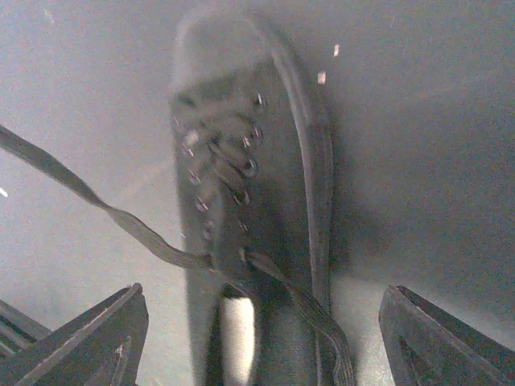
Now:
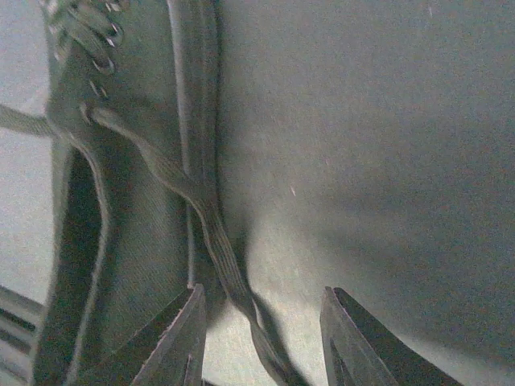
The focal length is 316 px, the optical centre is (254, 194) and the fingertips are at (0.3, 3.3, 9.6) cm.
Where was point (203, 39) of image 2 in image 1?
[324, 170]
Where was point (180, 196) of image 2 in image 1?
[317, 330]
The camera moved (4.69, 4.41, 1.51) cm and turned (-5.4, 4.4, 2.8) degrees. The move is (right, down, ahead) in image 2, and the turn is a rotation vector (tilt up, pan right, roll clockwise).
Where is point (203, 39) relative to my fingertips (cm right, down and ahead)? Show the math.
Same point in image 1: (324, 170)
Lens distortion: small
With the camera's turn undone = (324, 170) rotated by (5.4, -4.4, -2.8) degrees = (298, 137)
Disparity in y = 137 − 39 = 98 px
Pixels from centre = 137 − 194 = -57 px
Depth = (focal length × move down − pixels from centre × move ahead) ÷ disparity = (316 × 4.41 − (-57) × 1.51) ÷ 98 = (1393.56 − (-86.07)) ÷ 98 = 1479.63 ÷ 98 = 15.1 cm
Right of the camera = (x − centre x) × depth ÷ focal length = (203 − 254) × 15.1 ÷ 316 = -2.4 cm
Down from the camera = (y − centre y) × depth ÷ focal length = (39 − 194) × 15.1 ÷ 316 = -7.4 cm
From the fingertips = (right, down, depth) − fingertips = (-2.4, -7.4, 15.1) − (0.3, 3.3, 9.6) = (-2.7, -10.7, 5.5) cm
Between the fingers? no
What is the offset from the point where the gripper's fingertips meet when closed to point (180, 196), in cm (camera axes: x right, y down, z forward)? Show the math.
Same point in image 1: (317, 330)
Lens distortion: small
With the camera's turn undone = (317, 330) rotated by (5.4, -4.4, -2.8) degrees = (296, 292)
Disparity in x = 296 − 180 = 116 px
Pixels from centre = 296 − 254 = 42 px
Depth = (focal length × move right − pixels from centre × move ahead) ÷ disparity = (316 × 4.69 − 42 × 1.51) ÷ 116 = (1482.04 − 63.42) ÷ 116 = 1418.62 ÷ 116 = 12.2 cm
Right of the camera = (x − centre x) × depth ÷ focal length = (180 − 254) × 12.2 ÷ 316 = -2.9 cm
Down from the camera = (y − centre y) × depth ÷ focal length = (196 − 194) × 12.2 ÷ 316 = 0.1 cm
From the fingertips = (right, down, depth) − fingertips = (-2.9, 0.1, 12.2) − (0.3, 3.3, 9.6) = (-3.2, -3.2, 2.6) cm
Between the fingers? no
